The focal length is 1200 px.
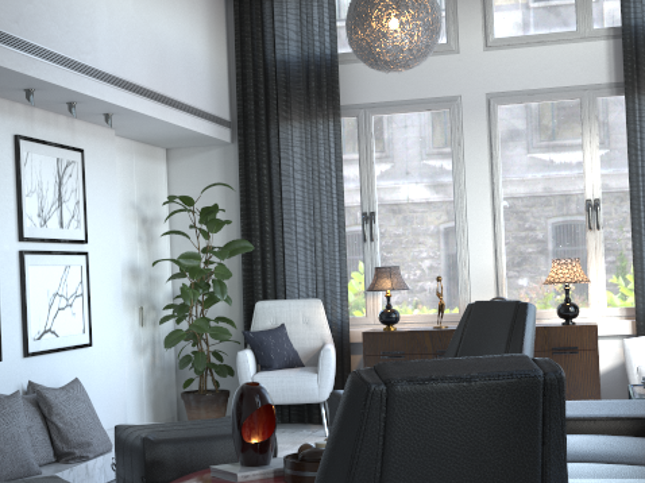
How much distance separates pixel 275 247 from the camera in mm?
7932

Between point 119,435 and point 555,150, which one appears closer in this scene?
point 119,435

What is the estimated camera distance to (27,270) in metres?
5.80

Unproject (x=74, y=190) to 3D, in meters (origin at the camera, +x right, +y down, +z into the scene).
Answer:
(-1.34, -0.27, 6.40)

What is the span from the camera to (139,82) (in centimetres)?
641

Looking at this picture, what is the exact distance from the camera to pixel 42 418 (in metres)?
5.49

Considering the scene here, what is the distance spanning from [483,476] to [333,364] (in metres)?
5.20

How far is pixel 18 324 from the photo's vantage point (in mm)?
5706

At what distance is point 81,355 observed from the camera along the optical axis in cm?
641

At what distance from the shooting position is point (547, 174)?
7.67 m

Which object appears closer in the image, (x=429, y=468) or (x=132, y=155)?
(x=429, y=468)

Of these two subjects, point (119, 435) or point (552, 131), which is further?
point (552, 131)

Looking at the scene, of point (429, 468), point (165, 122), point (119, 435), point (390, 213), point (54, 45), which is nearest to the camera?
point (429, 468)

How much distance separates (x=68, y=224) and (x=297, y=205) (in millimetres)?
1964

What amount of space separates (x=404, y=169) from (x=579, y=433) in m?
3.64

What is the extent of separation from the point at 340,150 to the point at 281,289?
990 mm

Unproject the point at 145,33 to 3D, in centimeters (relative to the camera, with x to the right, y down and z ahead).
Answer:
(-97, -114, 653)

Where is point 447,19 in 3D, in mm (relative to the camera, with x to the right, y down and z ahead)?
(800, -1430, 7799)

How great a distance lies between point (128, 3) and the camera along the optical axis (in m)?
6.32

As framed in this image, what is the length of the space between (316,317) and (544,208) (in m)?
1.60

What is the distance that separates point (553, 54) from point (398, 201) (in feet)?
4.41

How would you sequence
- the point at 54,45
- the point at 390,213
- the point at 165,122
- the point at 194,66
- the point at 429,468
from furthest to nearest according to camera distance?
the point at 390,213, the point at 194,66, the point at 165,122, the point at 54,45, the point at 429,468

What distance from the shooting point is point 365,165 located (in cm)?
790
